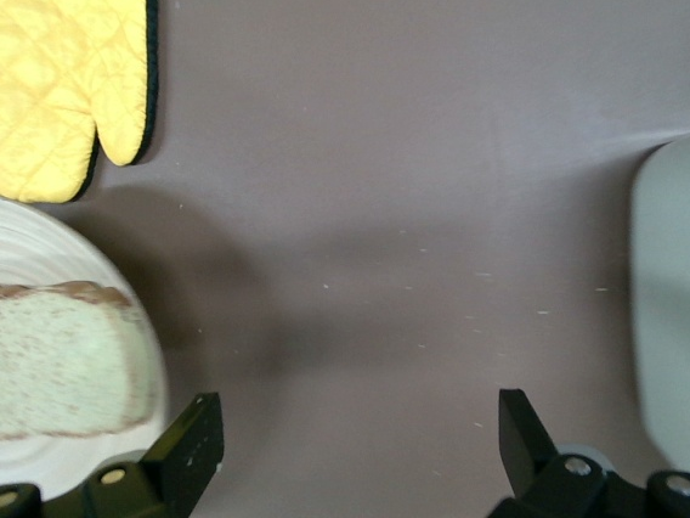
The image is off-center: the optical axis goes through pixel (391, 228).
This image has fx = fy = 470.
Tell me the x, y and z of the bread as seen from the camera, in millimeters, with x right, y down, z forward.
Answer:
(-228, 100, 338)
